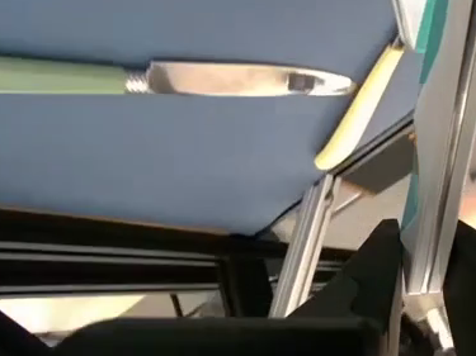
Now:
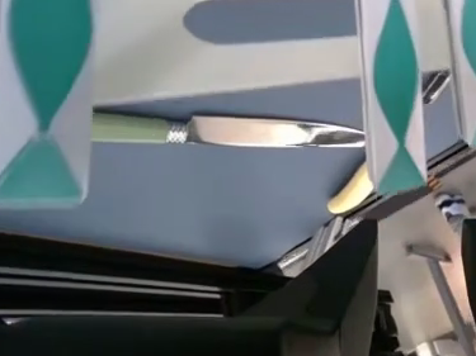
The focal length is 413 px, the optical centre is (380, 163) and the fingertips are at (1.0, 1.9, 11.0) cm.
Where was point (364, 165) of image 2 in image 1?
[346, 117]
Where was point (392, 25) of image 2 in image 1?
out of view
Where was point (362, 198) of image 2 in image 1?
[348, 152]
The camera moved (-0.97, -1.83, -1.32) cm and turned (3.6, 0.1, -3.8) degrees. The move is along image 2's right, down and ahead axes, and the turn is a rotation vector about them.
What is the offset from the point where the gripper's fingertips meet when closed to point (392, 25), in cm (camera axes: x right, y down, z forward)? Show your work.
In image 1: out of view, so can't triangulate
Estimated depth ≈ 9.6 cm
Right of the camera = (x - centre x) × depth / focal length = (392 - 380) × 9.6 / 413 = 0.3 cm
Down from the camera = (y - centre y) × depth / focal length = (25 - 163) × 9.6 / 413 = -3.2 cm
From the fingertips = (right, down, depth) - fingertips = (0.3, -3.2, 9.6) - (1.0, 1.9, 11.0) = (-0.7, -5.1, -1.4) cm
If I closed now, would that point be between the fingertips? no
